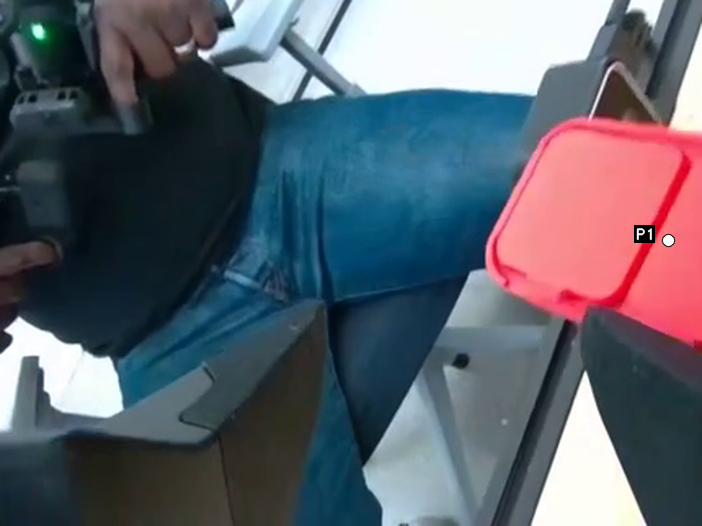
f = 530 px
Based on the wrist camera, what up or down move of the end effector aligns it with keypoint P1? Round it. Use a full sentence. The up/down move of the end effector in its own frame that lines it up with keypoint P1 is 2 cm up.
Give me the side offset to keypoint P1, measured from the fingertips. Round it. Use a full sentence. Measured left/right from the fingertips, keypoint P1 sits 4 cm to the right.
